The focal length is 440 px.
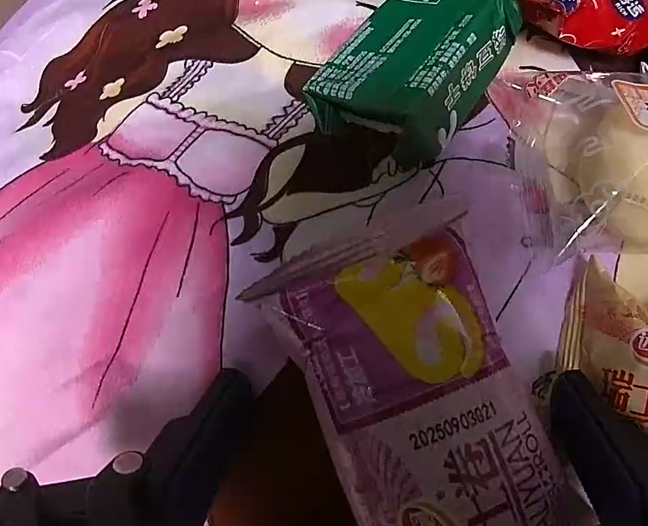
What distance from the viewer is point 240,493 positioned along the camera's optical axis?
110 millimetres

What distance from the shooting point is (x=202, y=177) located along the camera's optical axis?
0.138 m

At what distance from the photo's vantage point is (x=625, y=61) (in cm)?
13.8

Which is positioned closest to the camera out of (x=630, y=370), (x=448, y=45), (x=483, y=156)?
(x=630, y=370)

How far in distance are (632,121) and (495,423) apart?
0.296 ft

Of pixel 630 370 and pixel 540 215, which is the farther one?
pixel 540 215

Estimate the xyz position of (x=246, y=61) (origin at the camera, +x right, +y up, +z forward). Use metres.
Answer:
(-0.032, 0.075, 0.151)

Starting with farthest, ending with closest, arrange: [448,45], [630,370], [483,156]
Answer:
[483,156], [448,45], [630,370]

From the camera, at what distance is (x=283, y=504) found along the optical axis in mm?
108

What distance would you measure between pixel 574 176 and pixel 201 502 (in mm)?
125

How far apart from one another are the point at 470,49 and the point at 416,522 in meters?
0.128

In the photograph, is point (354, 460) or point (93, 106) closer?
point (354, 460)

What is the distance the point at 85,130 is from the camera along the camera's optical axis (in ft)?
0.474

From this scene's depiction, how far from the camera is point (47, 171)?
0.140m

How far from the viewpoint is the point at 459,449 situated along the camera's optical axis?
8.3 cm

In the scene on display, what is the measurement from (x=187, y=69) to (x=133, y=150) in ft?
0.123

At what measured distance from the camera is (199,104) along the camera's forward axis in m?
0.146

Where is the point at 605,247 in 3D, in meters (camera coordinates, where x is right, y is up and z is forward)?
(0.087, 0.005, 0.116)

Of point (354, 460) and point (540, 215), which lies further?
point (540, 215)

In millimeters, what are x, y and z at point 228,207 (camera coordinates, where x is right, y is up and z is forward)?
(-31, 17, 135)

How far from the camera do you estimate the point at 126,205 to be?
13.5 cm

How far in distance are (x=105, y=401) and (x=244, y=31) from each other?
14.0cm

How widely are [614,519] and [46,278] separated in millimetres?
172
